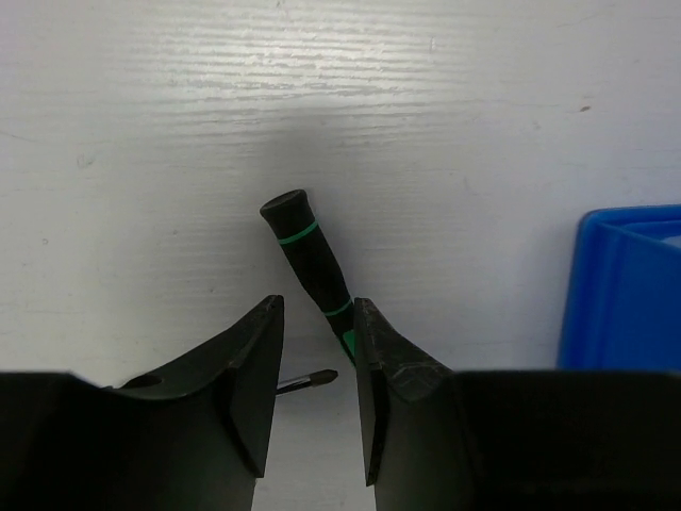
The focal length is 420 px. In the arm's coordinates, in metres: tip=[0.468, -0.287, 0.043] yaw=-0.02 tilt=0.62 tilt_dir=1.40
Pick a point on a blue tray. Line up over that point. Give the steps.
Blue tray: at (623, 309)
Going straight down, the gripper lands at: (314, 290)
Error right in the image ≈ 0.109 m
Error up in the image ≈ -0.001 m
Image right, in the arm's axes = (cos(yaw), sin(yaw)) = (cos(-0.02), sin(-0.02)) = (1.000, -0.020)
Image up, in the arm's axes = (-sin(yaw), cos(yaw)) = (0.020, 1.000)
Move = error right × image right + error up × image up = 0.109 × (1.000, -0.020) + (-0.001) × (0.020, 1.000) = (0.109, -0.003) m
New position = tip + move = (0.468, -0.287) + (0.109, -0.003) = (0.577, -0.290) m
Length of the move = √(0.109² + (-0.003)²) = 0.109 m
Already lined up (within 0.02 m)? 0.109 ≥ 0.02, so no
